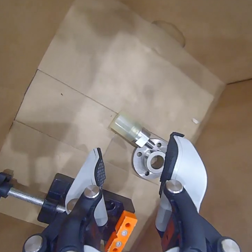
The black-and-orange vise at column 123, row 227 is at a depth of 18.2cm.
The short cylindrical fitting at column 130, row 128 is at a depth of 22.0cm.
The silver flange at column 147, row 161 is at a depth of 21.9cm.
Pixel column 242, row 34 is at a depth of 15.4cm.
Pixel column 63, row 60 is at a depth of 19.8cm.
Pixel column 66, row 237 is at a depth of 6.2cm.
